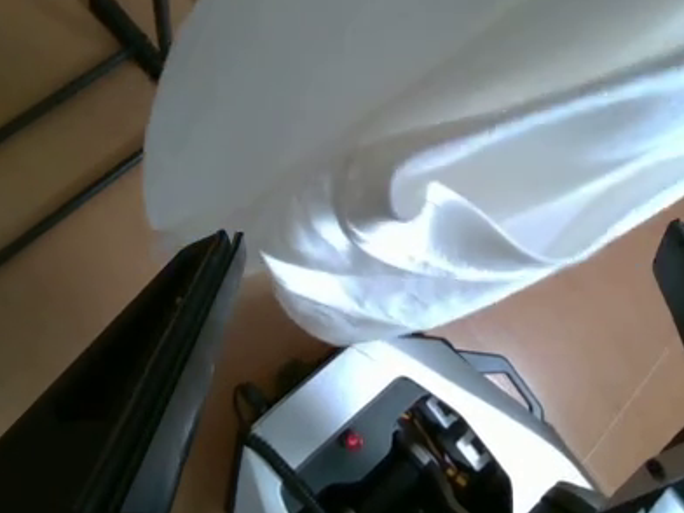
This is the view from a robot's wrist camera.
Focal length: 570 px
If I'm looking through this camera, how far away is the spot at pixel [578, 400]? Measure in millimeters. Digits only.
1279

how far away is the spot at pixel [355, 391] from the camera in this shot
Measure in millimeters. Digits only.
920

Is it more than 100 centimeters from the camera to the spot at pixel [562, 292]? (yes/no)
Yes

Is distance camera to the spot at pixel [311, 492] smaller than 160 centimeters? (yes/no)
Yes

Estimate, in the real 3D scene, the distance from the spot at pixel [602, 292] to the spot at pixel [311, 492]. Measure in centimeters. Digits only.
85.6

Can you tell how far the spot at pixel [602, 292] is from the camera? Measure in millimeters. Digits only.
1325

